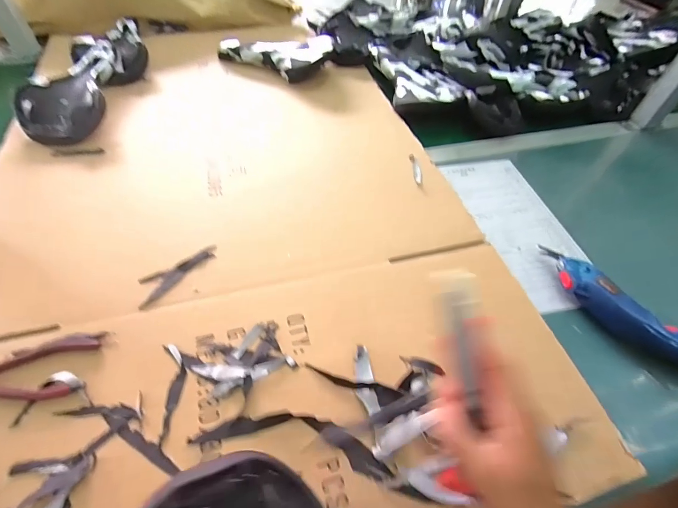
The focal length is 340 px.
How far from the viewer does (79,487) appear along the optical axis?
29.7 cm

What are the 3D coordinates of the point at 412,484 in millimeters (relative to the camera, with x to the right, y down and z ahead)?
(67, 210, 312)

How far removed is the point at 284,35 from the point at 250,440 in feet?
2.997

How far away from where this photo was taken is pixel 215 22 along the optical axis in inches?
33.98

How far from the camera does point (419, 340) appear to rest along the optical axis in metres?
0.391

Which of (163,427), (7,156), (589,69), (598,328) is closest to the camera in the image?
(163,427)

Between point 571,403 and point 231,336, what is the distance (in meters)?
0.382

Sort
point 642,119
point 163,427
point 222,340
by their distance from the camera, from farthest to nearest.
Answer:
point 642,119 > point 222,340 > point 163,427

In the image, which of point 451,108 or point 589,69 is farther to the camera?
point 589,69

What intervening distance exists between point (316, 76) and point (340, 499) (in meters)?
0.763

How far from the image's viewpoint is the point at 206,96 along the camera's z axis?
71.6 cm

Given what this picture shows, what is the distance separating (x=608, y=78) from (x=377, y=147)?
596mm

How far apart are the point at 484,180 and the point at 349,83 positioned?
0.378 metres

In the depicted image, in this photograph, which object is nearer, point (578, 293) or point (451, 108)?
point (578, 293)

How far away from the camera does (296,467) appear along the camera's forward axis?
316 millimetres

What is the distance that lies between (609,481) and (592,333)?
16.6cm

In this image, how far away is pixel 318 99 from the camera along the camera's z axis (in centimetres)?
71.9

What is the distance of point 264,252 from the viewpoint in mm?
458

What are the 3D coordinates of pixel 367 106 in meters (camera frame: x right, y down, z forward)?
(0.057, -0.297, 0.691)

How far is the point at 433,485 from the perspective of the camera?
0.305 m

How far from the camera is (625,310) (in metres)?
0.417

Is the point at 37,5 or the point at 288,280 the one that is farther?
the point at 37,5

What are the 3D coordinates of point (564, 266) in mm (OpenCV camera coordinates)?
(307, 17, 468)
